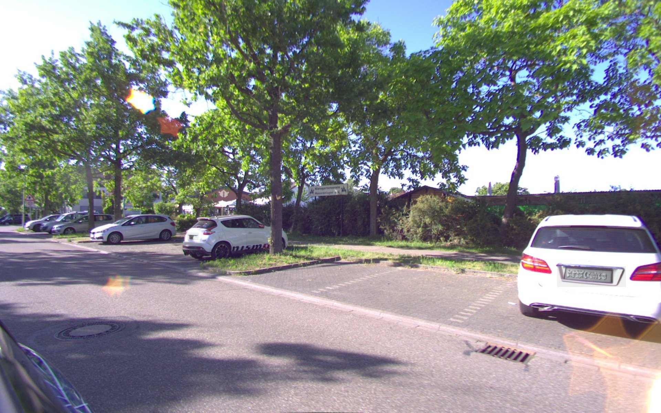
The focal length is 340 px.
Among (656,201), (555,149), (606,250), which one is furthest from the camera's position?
(555,149)

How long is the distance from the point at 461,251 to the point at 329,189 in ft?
29.0

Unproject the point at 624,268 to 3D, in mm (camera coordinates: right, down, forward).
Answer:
(3711, 763, 4259)

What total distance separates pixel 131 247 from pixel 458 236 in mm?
15655

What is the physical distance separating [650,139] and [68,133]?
2788cm

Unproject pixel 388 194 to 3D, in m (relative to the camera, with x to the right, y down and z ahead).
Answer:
(3.76, -0.62, 20.49)

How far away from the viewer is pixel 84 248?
1699 centimetres

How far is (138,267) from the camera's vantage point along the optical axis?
10785mm

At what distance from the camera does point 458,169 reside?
17731 mm

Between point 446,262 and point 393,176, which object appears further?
point 393,176

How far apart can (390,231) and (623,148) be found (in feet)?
33.7

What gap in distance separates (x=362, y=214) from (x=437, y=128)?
309 inches

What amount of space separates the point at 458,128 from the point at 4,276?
13.6 metres

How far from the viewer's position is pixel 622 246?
13.9 feet

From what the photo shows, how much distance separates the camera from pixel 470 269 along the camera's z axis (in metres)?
9.03

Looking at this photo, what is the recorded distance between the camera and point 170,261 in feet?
38.8

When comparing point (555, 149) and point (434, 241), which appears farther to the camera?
point (555, 149)

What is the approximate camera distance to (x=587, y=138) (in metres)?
14.9

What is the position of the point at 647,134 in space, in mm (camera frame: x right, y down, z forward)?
(12030, -2596, 12838)

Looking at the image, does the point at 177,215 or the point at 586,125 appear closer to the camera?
the point at 586,125

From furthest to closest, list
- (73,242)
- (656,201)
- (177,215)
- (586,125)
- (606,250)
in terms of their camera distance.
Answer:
(177,215)
(73,242)
(586,125)
(656,201)
(606,250)

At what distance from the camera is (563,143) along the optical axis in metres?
17.3

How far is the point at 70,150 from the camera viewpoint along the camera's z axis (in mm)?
23437
